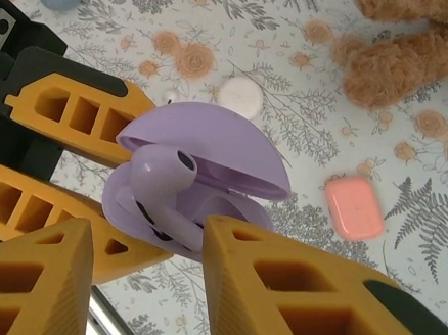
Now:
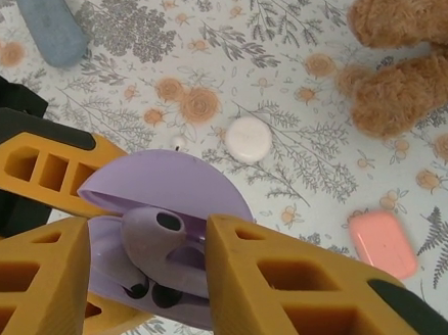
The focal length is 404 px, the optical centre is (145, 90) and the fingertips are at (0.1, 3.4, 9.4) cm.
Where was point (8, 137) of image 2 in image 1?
[39, 76]
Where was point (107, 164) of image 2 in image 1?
[147, 113]
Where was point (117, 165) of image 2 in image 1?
[158, 114]
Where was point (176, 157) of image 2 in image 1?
[217, 111]
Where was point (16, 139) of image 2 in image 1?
[47, 79]
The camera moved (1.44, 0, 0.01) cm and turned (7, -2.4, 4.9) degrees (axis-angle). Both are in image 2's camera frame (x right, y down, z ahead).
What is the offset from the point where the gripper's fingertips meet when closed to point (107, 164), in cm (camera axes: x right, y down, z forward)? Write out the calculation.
In image 1: (147, 113)
Lens distortion: small
Corrected for the turn = (147, 113) rotated by (-7, 2.4, -4.9) degrees = (168, 162)
Shift in x = 168 - 107 = 61 px
Pixels from centre = 168 - 145 = 23 px
Depth = (focal length * move right - pixels from centre * move ahead) / shift = (404 * 1.44 - 23 * 0.01) / 61 = (581.76 - 0.23) / 61 = 581.53 / 61 = 9.5 cm
Right of the camera = (x - centre x) * depth / focal length = (107 - 145) * 9.5 / 404 = -0.9 cm
Down from the camera = (y - centre y) * depth / focal length = (164 - 90) * 9.5 / 404 = 1.7 cm
Offset = (right, down, depth) - fingertips = (-0.9, 1.7, 9.5) - (0.1, 3.4, 9.4) = (-1.0, -1.7, 0.1) cm
Between the fingers? maybe
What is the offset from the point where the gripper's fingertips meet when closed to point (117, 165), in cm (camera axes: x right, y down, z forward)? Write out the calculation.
In image 1: (158, 114)
Lens distortion: small
Corrected for the turn = (158, 114) rotated by (-7, 2.4, -4.9) degrees = (179, 162)
Shift in x = 179 - 117 = 62 px
Pixels from centre = 179 - 145 = 34 px
Depth = (focal length * move right - pixels from centre * move ahead) / shift = (404 * 1.44 - 34 * 0.01) / 62 = (581.76 - 0.34) / 62 = 581.42 / 62 = 9.4 cm
Right of the camera = (x - centre x) * depth / focal length = (117 - 145) * 9.4 / 404 = -0.7 cm
Down from the camera = (y - centre y) * depth / focal length = (165 - 90) * 9.4 / 404 = 1.7 cm
Offset = (right, down, depth) - fingertips = (-0.7, 1.7, 9.4) - (0.1, 3.4, 9.4) = (-0.8, -1.7, 0.0) cm
Between the fingers? maybe
